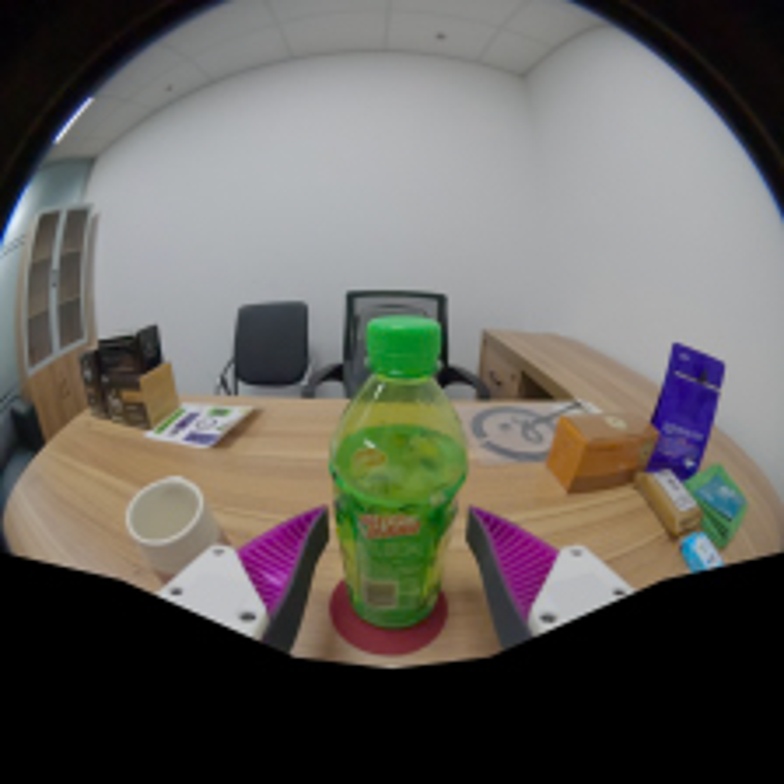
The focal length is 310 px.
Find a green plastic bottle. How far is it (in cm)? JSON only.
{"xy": [397, 474], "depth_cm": 10.9}
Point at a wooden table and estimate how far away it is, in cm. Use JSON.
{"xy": [264, 481], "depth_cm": 32.4}
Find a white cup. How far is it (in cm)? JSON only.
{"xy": [169, 526], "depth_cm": 18.6}
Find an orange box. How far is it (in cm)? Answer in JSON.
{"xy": [596, 449], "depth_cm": 28.2}
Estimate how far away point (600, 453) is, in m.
0.284
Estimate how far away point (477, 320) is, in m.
1.568
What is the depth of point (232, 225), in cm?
128.3
